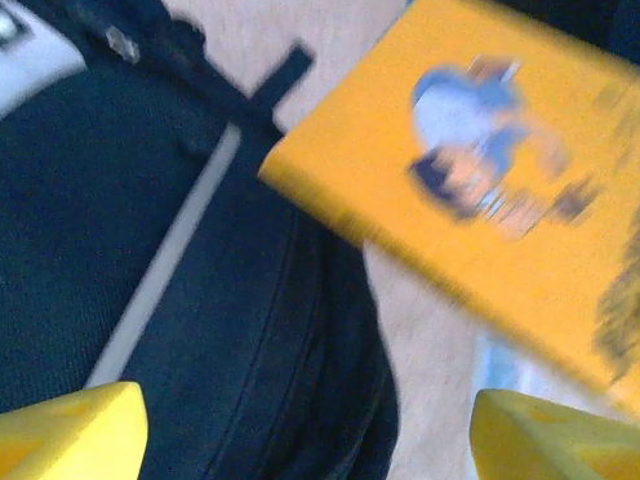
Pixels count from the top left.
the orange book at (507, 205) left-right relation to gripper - right
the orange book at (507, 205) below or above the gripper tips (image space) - above
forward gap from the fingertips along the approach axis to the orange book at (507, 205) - 0.123 metres
